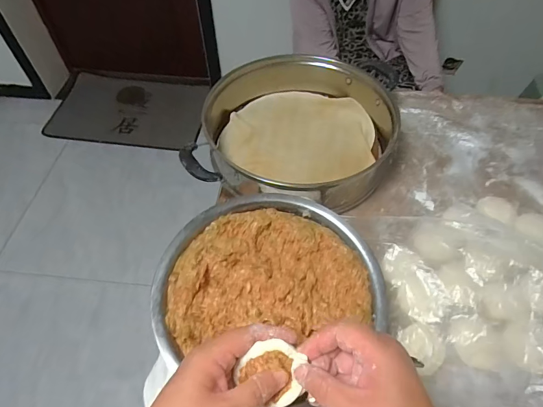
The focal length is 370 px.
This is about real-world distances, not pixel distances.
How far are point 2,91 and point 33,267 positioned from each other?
1015mm

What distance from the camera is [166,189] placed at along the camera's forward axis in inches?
66.09

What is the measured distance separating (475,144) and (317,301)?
48.7 cm

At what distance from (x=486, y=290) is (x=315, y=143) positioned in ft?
1.228

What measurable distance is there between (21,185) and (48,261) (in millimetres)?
427

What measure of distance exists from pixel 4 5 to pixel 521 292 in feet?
6.980

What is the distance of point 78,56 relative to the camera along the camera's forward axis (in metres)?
2.006

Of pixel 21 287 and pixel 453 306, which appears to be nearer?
pixel 453 306

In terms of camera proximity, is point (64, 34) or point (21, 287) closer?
point (21, 287)

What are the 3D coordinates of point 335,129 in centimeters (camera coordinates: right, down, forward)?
(12.4, -14.4, 71.6)

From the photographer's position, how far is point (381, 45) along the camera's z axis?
1.153 meters

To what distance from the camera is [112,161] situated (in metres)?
1.676

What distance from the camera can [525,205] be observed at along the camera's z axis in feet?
2.030

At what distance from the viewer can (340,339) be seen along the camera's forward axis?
0.947 ft

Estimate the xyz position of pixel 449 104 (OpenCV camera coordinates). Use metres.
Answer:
(0.377, -0.210, 0.771)

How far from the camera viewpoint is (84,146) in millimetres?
1748

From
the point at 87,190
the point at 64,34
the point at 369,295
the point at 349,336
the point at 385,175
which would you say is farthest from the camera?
the point at 64,34

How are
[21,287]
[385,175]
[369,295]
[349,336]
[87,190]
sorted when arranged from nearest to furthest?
[349,336] < [369,295] < [385,175] < [21,287] < [87,190]

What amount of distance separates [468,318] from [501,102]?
540mm

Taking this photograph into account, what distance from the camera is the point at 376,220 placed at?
1.841ft

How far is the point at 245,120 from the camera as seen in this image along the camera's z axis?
725mm

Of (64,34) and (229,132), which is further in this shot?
(64,34)

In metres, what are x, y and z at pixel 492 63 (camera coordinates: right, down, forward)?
(1.004, -0.634, 1.649)
